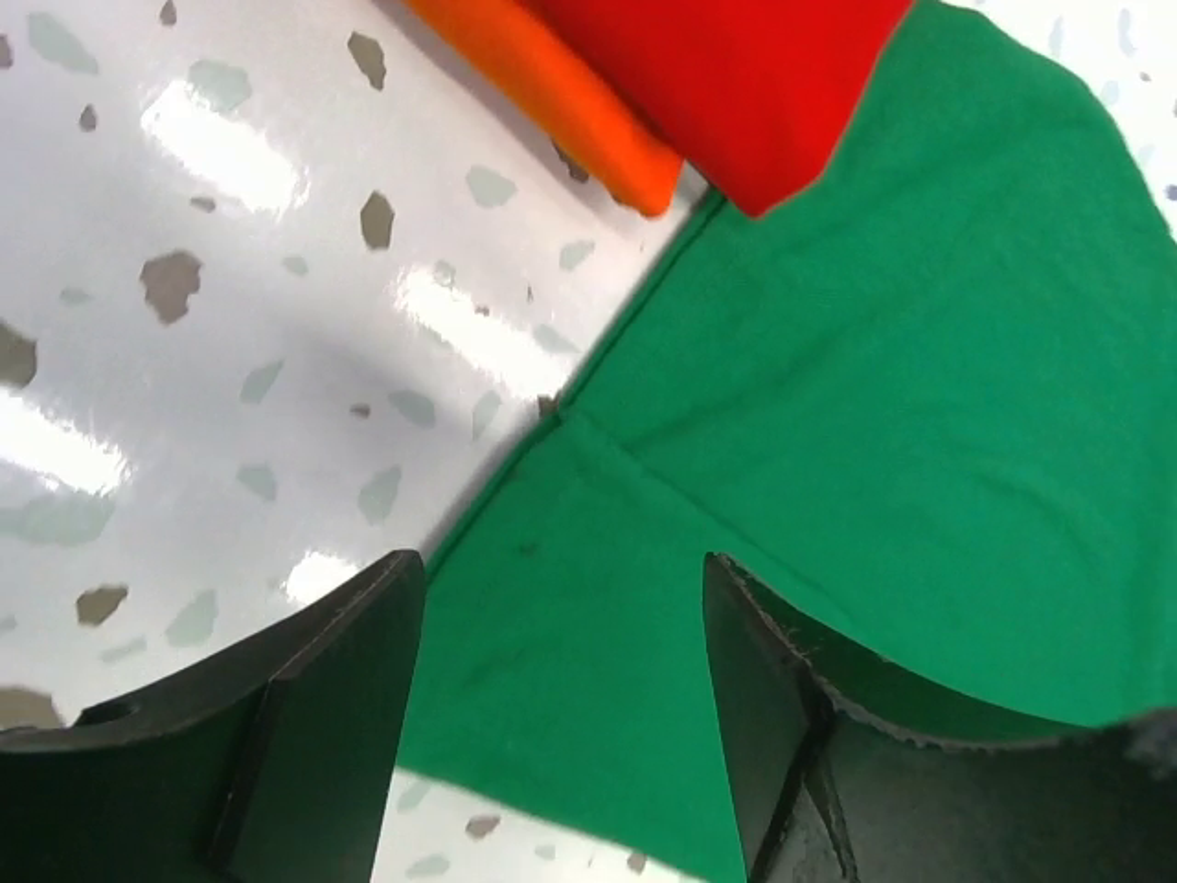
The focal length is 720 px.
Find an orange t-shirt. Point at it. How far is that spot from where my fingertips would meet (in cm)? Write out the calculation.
Where the fingertips would meet: at (560, 566), depth: about 14.8 cm
Orange t-shirt: at (554, 94), depth: about 16.7 cm
Ahead = object depth - fingertip depth = 16.7 - 14.8 = 1.9 cm
Right of the fingertips: about -0.3 cm
Down from the fingertips: about -10.7 cm
Straight-line distance = sqrt(ahead^2 + right^2 + down^2) = sqrt(1.9^2 + (-0.3)^2 + (-10.7)^2) = 10.9 cm
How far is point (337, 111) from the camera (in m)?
0.17
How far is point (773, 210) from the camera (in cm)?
22.2
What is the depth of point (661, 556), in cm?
23.4
